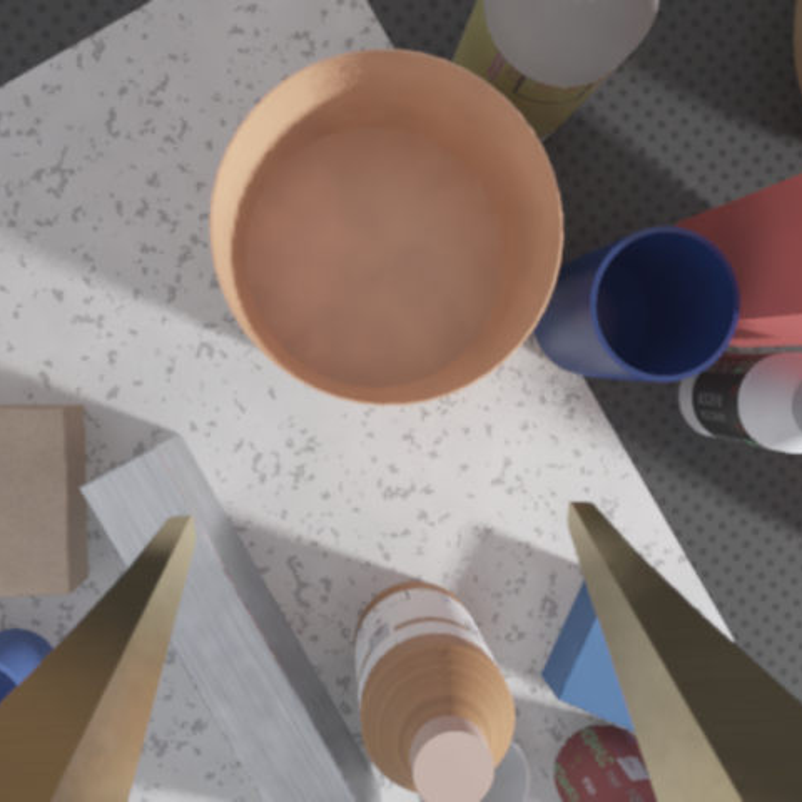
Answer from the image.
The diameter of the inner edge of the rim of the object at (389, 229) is 140 millimetres.
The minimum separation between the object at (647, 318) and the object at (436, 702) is 133 millimetres.
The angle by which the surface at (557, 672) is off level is 90 deg.
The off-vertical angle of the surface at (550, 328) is 1 deg.
